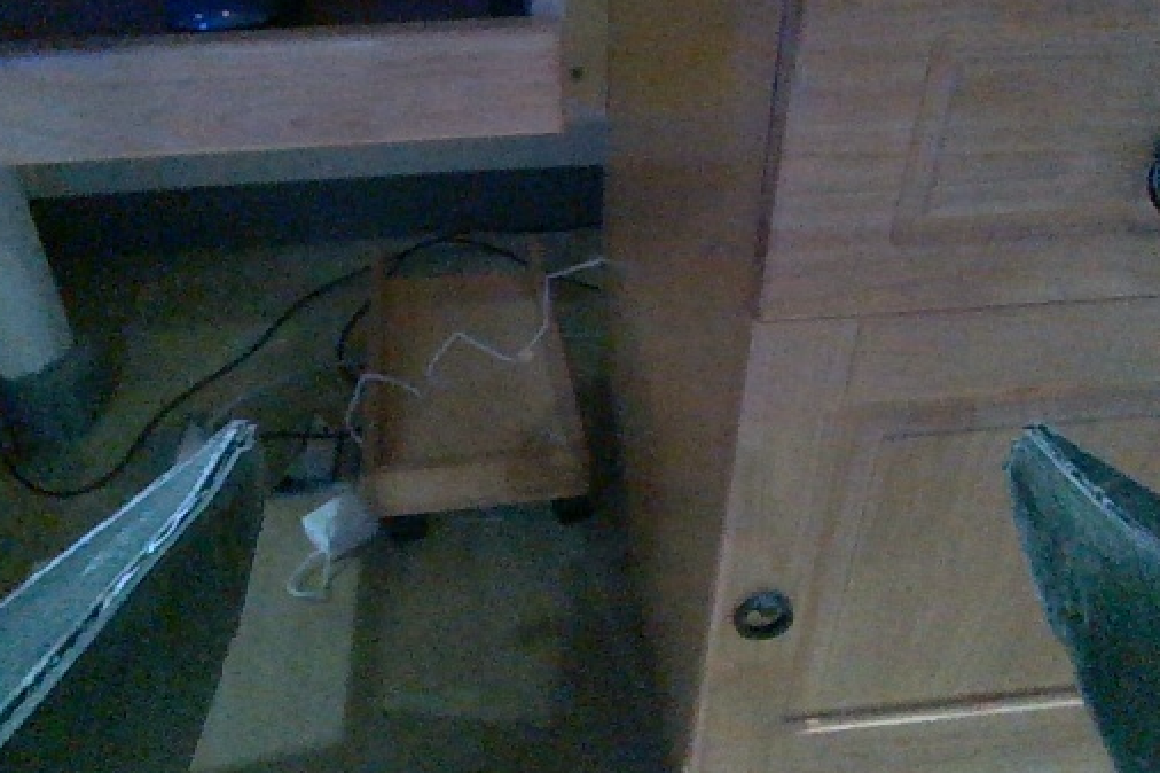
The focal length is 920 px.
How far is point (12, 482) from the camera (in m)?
1.16
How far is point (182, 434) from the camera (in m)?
1.22
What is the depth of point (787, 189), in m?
0.44
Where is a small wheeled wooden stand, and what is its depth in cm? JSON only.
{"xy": [473, 393], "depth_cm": 110.5}
